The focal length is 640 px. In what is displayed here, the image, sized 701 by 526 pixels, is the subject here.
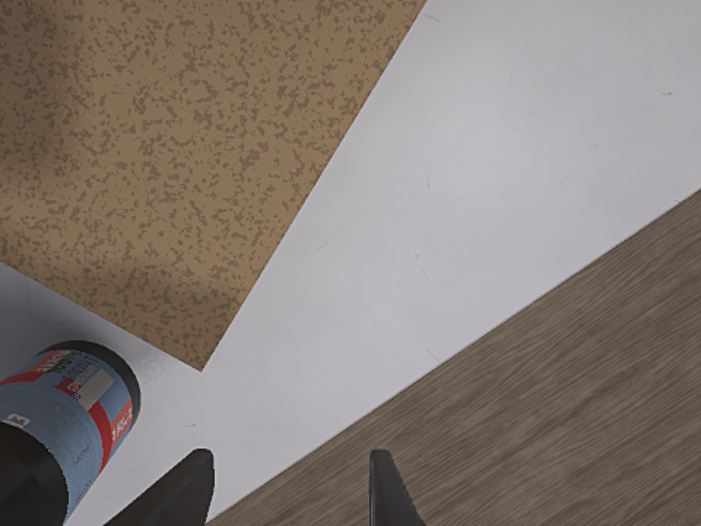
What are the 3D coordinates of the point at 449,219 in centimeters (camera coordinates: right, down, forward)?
(5.2, -2.3, 33.7)

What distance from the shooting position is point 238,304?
0.918ft

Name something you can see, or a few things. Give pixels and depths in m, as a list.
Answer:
- box (136, 140): 0.265 m
- bottle (25, 443): 0.254 m

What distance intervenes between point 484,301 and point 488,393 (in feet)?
2.817

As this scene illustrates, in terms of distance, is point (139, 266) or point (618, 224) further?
point (618, 224)

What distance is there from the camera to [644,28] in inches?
12.49

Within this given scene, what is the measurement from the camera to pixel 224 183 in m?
0.269

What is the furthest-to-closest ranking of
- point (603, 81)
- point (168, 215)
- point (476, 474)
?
point (476, 474)
point (603, 81)
point (168, 215)

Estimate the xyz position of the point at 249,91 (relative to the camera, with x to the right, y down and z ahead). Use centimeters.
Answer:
(-4.1, -6.9, 26.1)

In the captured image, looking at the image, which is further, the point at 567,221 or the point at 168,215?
the point at 567,221

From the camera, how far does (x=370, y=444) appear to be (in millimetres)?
1178

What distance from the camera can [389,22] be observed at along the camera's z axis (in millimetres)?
256

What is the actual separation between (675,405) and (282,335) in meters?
1.058

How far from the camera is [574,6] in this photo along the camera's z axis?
0.315m

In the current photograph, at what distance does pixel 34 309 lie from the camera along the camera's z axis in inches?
13.64

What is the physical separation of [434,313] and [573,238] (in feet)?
0.276

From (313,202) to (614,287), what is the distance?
0.923 meters

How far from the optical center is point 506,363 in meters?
1.146
